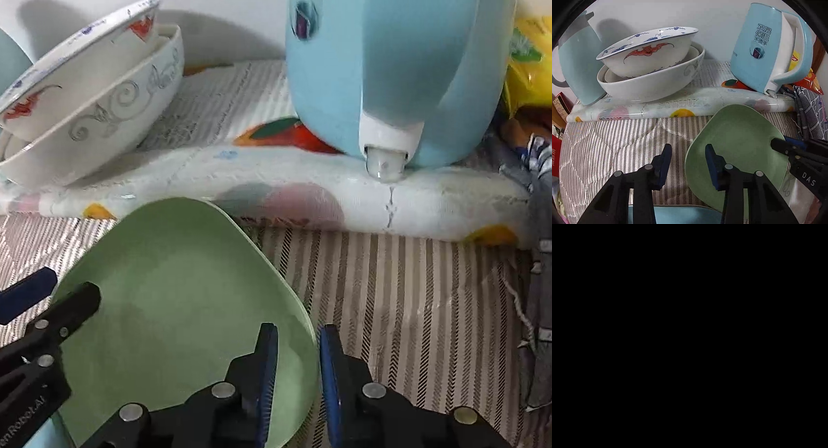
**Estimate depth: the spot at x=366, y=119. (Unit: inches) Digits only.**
6

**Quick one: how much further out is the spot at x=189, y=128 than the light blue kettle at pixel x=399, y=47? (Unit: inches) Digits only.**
7

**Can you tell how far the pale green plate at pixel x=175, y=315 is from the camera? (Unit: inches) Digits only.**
6

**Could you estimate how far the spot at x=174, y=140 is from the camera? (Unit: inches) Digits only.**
9

